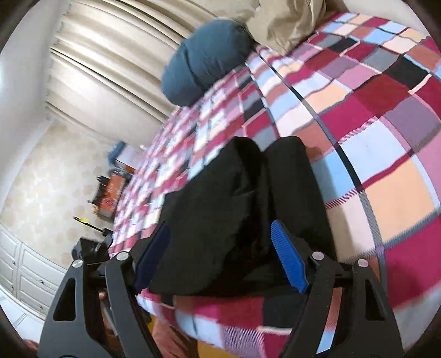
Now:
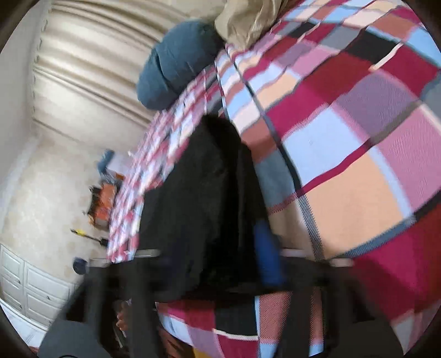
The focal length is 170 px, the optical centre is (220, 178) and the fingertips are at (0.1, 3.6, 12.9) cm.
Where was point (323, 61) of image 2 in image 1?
[368, 78]
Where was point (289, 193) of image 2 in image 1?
[349, 189]
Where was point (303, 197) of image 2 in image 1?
[362, 192]
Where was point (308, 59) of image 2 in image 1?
[354, 74]
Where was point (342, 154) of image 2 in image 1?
[392, 158]
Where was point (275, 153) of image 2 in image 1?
[332, 154]
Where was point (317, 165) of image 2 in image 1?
[372, 166]
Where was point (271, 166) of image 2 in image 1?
[328, 165]
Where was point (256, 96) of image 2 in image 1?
[305, 100]
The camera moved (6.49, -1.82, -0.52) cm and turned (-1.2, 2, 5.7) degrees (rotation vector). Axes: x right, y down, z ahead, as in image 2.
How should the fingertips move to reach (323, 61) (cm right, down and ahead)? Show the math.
Match in image 1: (368, 78)
Lens distortion: too large to triangulate
Depth ~ 16.3 cm
Right of the camera ~ 14.4 cm
Down from the camera ~ -16.4 cm
Offset = (right, down, depth) - fingertips = (14.4, -16.4, 16.3) - (0.1, 3.6, 12.9) = (14.3, -20.0, 3.4) cm
If I closed now, would that point be between the fingertips? no
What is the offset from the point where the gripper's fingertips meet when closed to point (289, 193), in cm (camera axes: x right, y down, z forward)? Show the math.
Match in image 1: (349, 189)
Lens distortion: too large to triangulate
Depth ~ 14.4 cm
Right of the camera ~ 6.2 cm
Down from the camera ~ 1.4 cm
Offset = (right, down, depth) - fingertips = (6.2, 1.4, 14.4) - (0.1, 3.6, 12.9) = (6.1, -2.2, 1.5) cm
If I closed now, would that point be between the fingertips? no
